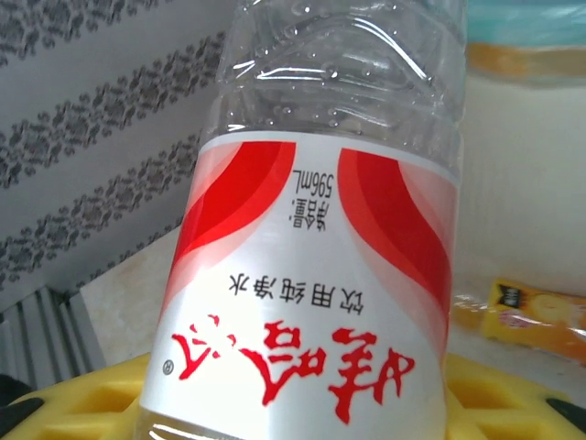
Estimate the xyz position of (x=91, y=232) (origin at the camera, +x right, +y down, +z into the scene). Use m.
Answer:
(-0.343, 0.014, 0.606)

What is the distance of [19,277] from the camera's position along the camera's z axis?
56.6cm

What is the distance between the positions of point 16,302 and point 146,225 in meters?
0.234

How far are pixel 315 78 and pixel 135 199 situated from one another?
62.9cm

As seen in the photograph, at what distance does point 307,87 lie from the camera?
6.6 cm

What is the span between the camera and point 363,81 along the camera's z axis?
0.067 m

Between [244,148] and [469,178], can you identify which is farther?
[469,178]

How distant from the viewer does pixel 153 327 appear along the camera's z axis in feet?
1.578

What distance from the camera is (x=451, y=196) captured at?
68 millimetres

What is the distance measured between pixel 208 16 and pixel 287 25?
1.945 feet

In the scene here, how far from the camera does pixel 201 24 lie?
22.52 inches

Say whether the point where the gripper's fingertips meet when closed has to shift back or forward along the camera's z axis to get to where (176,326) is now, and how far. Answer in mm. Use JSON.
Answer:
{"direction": "back", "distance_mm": 34}

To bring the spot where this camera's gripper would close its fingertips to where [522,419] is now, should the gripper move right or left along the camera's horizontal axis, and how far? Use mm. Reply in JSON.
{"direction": "right", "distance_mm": 37}

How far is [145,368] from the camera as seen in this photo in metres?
0.073

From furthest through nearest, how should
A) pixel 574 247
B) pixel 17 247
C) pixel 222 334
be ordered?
pixel 17 247 → pixel 574 247 → pixel 222 334

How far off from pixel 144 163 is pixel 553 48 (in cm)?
57.4

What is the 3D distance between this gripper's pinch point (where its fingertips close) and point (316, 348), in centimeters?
4.7

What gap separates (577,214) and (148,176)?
0.594 metres

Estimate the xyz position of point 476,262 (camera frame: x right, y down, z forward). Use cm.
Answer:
(20.1, 4.2, 39.3)

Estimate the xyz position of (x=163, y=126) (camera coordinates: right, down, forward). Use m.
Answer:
(-0.219, -0.164, 0.607)

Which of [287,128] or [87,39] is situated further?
[87,39]

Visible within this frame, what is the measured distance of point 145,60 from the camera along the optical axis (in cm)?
54.4

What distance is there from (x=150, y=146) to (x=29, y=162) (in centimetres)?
17.3

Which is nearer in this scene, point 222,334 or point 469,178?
point 222,334

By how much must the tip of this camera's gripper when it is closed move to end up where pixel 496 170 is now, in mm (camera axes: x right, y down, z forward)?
(168, -79, 203)

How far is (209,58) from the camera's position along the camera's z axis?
60.4cm

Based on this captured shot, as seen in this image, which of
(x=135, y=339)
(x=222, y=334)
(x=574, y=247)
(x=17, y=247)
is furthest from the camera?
(x=17, y=247)
